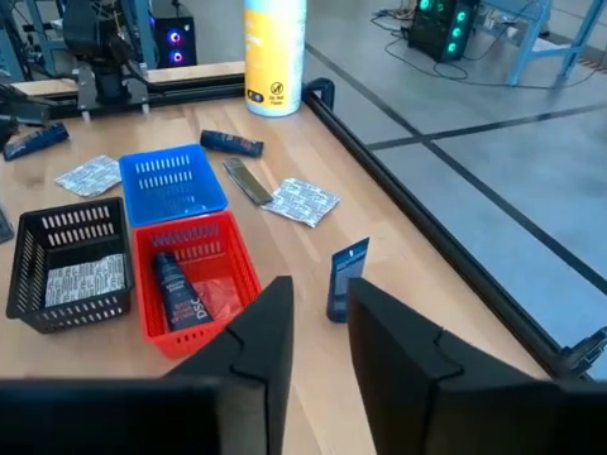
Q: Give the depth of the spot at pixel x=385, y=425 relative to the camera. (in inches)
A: About 3.2 inches.
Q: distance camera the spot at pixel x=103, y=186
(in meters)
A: About 0.584 meters.
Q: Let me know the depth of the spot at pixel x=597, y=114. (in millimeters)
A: About 2928 millimeters.
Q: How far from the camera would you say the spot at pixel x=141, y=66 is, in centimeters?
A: About 80.1 centimeters.
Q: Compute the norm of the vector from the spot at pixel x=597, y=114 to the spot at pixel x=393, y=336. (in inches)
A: About 141.5 inches.
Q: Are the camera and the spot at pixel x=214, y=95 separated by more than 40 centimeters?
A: Yep.
